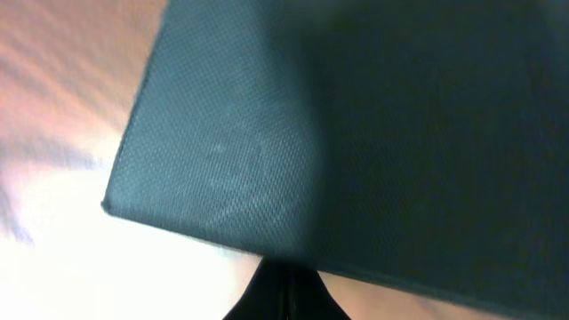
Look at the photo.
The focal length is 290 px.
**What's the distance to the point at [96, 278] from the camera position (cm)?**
14.2 cm.

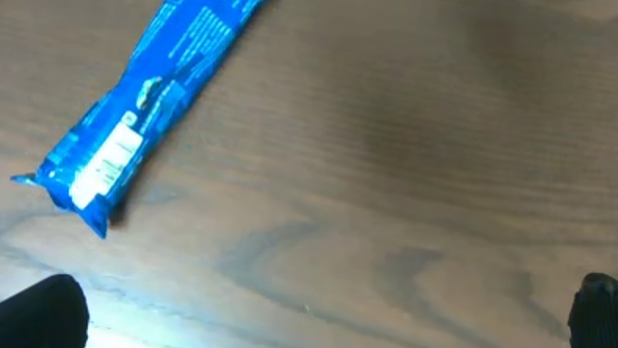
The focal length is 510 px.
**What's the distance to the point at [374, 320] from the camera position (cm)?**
30.4 cm.

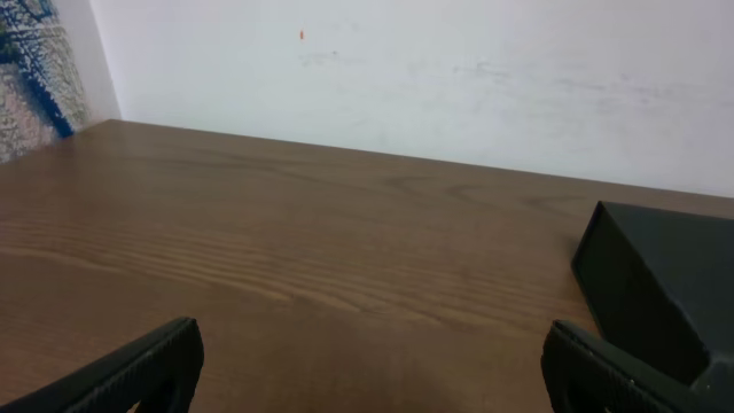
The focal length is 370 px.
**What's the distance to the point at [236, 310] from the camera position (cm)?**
32.1 cm.

